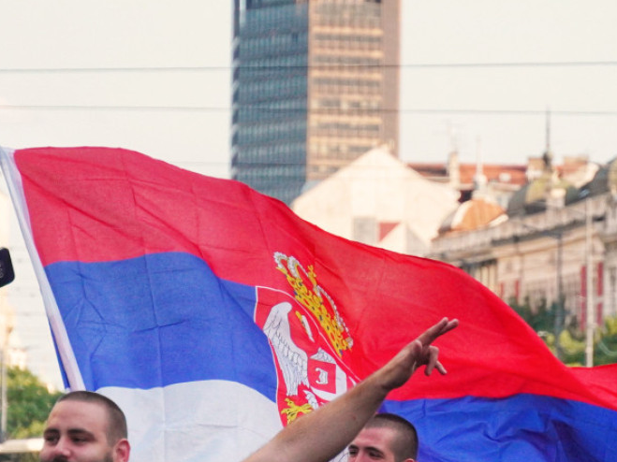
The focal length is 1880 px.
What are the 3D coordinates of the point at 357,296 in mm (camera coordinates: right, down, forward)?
(210, 285, 8112)

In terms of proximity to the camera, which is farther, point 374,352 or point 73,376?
point 374,352

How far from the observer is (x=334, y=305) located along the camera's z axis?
26.3 feet

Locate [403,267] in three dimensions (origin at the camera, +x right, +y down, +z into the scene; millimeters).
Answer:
(417, 161, 8211)

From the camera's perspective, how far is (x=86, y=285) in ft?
23.9

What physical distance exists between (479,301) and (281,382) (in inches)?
46.8

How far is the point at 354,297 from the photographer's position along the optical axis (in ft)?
26.6

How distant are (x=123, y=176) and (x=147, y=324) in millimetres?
983

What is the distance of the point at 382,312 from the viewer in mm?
8078

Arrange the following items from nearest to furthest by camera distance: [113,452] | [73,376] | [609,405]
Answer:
[113,452], [73,376], [609,405]

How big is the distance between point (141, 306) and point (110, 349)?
0.36 metres

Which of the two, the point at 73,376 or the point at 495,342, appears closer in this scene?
the point at 73,376

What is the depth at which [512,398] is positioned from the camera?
801 centimetres

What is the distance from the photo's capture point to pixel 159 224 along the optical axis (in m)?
7.82

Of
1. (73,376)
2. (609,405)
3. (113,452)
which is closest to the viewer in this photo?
(113,452)

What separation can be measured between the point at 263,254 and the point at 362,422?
3259mm

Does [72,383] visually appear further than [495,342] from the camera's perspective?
No

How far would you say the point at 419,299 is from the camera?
821cm

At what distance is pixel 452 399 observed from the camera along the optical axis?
7.97m

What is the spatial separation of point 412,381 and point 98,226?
58.8 inches

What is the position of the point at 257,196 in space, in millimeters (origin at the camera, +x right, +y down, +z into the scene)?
(-215, -145, 8015)

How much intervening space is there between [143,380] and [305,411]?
736 mm

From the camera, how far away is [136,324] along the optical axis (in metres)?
7.19
